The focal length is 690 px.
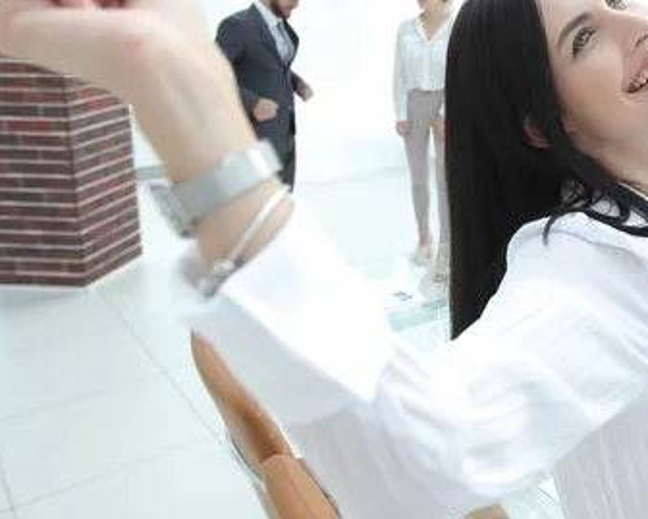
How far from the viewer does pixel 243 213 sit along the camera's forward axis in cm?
44

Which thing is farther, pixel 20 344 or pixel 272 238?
pixel 20 344

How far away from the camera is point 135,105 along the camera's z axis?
0.43m

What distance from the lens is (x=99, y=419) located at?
290cm

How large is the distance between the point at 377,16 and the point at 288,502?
19.3ft

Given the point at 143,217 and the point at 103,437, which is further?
the point at 143,217

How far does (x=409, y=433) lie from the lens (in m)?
0.46

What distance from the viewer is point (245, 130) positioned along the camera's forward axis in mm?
451

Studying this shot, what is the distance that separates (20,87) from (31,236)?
32.0 inches

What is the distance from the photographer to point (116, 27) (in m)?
0.44

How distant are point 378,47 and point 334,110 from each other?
0.75 m

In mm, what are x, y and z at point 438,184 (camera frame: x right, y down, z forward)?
(690, -453, 4095)

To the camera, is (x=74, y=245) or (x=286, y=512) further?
(x=74, y=245)

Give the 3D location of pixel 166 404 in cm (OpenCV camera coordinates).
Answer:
(-63, 57, 298)

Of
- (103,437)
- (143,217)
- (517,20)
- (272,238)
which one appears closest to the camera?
(272,238)

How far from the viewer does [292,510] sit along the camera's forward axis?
3.63 feet

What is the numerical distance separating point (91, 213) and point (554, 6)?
361cm

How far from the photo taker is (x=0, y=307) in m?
3.94

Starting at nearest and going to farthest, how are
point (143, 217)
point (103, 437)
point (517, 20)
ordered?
point (517, 20), point (103, 437), point (143, 217)

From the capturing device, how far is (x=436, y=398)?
48cm

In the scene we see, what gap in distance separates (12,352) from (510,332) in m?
3.33

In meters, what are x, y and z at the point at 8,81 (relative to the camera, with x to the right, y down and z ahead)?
(-1.63, -0.93, 3.71)

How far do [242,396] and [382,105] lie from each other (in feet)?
18.1
